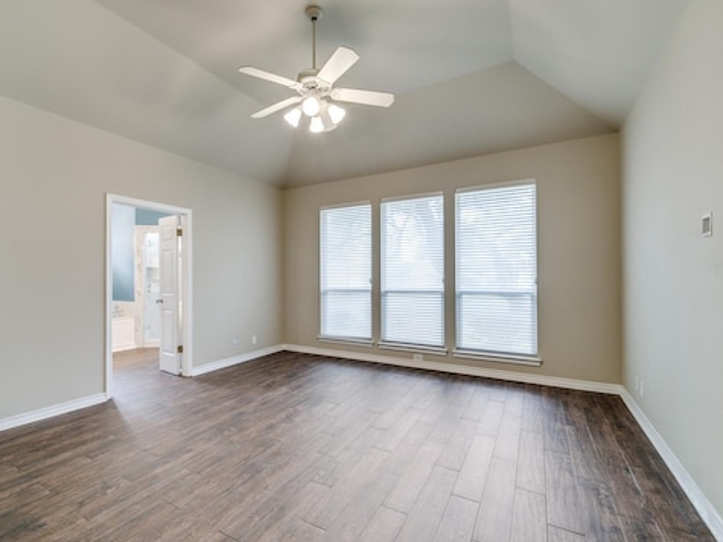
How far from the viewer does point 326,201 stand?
19.2ft

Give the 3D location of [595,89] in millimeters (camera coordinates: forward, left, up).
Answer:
(3572, -2111, 1676)

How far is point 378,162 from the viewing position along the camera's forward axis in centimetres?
520

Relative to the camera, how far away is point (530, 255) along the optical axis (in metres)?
4.59

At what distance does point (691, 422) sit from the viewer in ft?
7.70

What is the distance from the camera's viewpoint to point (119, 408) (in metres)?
3.22

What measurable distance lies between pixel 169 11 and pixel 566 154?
4341mm

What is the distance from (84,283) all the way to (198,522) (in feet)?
9.17

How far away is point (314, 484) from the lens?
2165mm

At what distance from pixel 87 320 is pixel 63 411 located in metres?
0.91

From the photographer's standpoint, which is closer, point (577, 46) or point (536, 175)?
point (577, 46)

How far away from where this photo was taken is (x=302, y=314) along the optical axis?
6023 mm

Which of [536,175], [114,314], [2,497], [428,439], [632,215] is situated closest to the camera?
[2,497]

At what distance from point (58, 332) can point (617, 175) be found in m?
6.10

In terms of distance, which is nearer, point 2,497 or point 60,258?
point 2,497

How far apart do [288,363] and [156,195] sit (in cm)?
297

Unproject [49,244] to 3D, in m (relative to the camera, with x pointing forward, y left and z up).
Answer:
(2.99, 3.04, 0.26)

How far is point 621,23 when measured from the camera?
2.63m

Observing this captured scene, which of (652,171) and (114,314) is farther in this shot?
(114,314)

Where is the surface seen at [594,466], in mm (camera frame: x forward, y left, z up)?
(2594, -1559, -1350)

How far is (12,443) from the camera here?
95.6 inches

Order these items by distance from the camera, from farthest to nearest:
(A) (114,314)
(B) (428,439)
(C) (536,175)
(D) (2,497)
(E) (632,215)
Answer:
(A) (114,314) → (C) (536,175) → (E) (632,215) → (B) (428,439) → (D) (2,497)

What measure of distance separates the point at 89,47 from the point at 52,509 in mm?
3483
